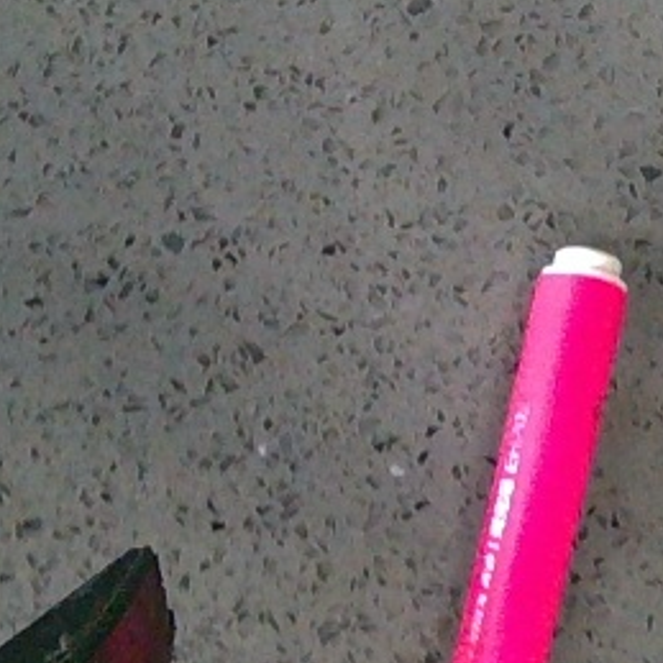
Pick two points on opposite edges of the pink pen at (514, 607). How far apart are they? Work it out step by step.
Actual span ~ 1.5 cm
Edges: (466, 597), (556, 617)
Span in pixels = sqrt((556 - 466)**2 + (617 - 597)**2) = 92 px
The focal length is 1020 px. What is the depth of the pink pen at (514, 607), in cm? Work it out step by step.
Distance = focal length * actual span / span in pixels = 1020 * 1.5 / 92 = 16.6 cm
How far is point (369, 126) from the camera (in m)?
0.178
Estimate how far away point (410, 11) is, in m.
0.181
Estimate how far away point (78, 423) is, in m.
0.170
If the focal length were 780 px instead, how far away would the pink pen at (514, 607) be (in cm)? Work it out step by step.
Distance = focal length * actual span / span in pixels = 780 * 1.5 / 92 = 12.7 cm
